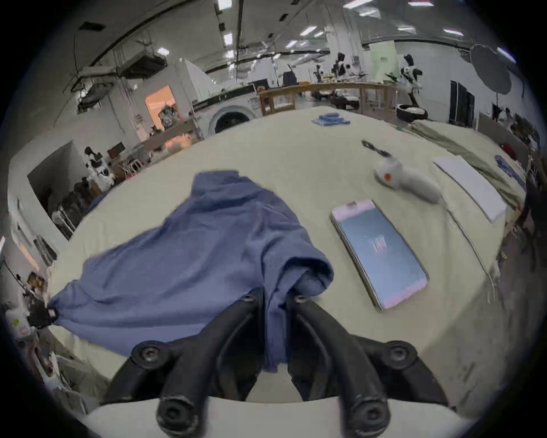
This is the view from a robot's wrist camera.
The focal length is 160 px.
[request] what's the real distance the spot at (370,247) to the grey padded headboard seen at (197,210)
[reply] not in frame
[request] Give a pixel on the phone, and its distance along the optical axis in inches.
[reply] (378,252), 6.4 inches
